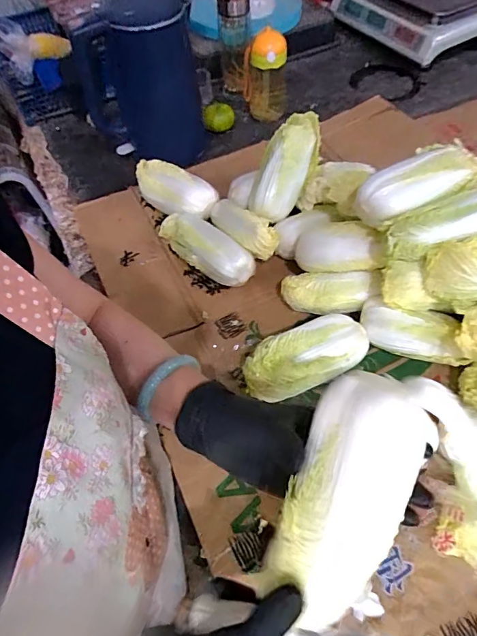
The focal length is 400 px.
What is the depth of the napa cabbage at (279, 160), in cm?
61.8
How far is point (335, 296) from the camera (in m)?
0.54
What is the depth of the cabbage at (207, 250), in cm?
62.2
